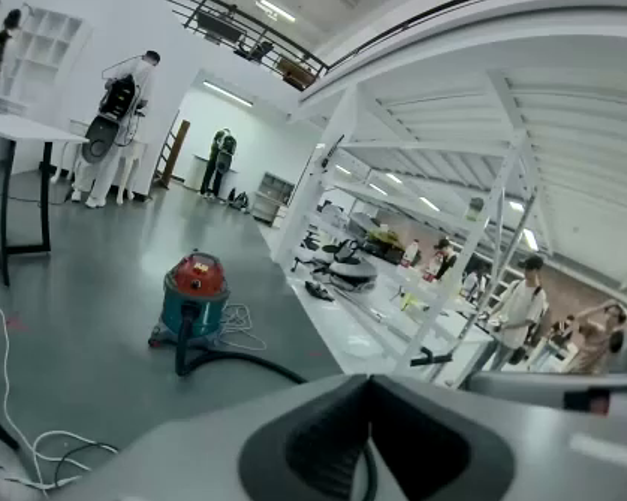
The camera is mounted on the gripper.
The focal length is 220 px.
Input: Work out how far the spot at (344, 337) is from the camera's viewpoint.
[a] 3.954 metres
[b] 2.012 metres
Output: b
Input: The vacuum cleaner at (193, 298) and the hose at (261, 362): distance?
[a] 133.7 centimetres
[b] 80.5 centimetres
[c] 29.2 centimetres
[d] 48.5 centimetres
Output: d
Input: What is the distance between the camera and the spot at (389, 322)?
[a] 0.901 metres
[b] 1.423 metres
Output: b
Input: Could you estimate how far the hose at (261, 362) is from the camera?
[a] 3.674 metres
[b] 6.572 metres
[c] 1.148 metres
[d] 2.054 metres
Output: c
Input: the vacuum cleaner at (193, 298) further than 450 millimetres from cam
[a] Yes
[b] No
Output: a
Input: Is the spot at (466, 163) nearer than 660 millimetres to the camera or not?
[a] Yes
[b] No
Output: b
